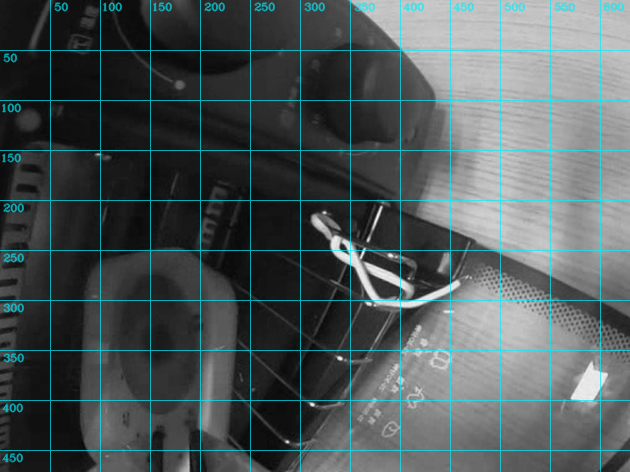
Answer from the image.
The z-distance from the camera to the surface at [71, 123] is 7.1cm.
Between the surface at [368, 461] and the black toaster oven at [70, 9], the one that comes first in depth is the black toaster oven at [70, 9].
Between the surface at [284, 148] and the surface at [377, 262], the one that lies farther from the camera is the surface at [377, 262].
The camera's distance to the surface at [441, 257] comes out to 14.7cm.
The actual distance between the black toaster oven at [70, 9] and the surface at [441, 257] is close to 14.5cm.
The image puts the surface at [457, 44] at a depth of 19.3cm.
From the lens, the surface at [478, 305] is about 15.8cm away.
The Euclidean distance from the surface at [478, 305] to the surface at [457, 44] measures 16.1cm.
